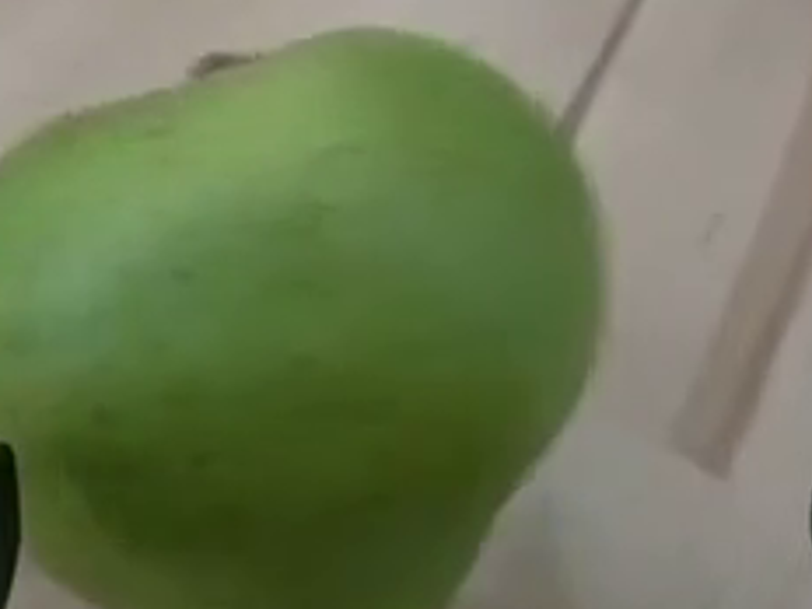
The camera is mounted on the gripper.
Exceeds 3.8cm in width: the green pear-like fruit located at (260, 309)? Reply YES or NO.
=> YES
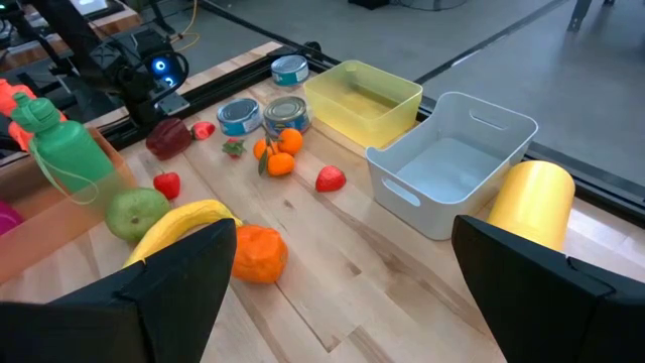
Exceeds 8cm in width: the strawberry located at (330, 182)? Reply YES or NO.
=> NO
